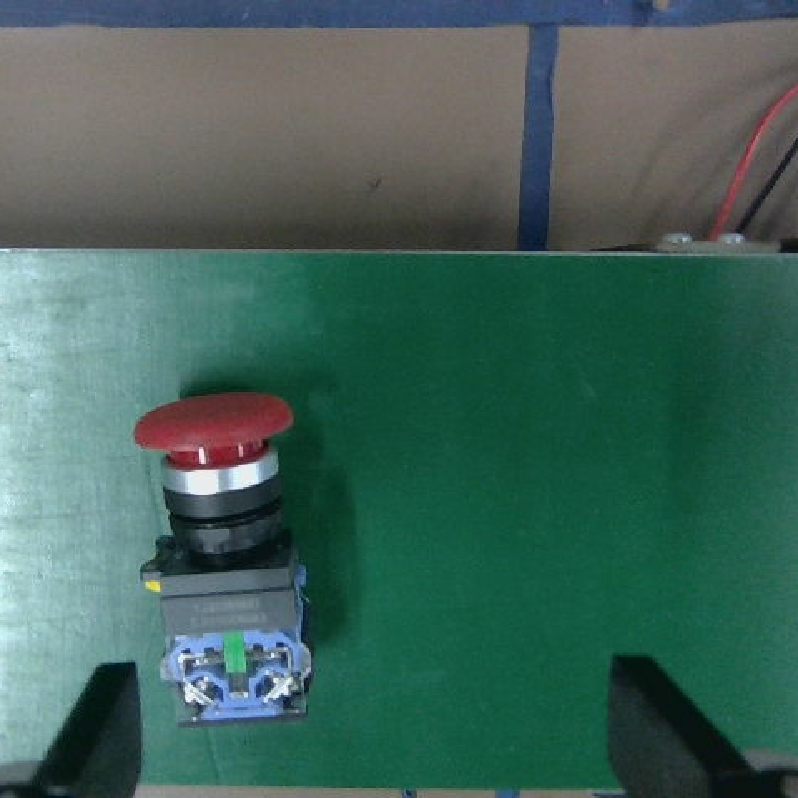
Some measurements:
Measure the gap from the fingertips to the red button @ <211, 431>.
about 66mm
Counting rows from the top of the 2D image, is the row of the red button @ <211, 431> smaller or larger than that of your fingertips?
smaller
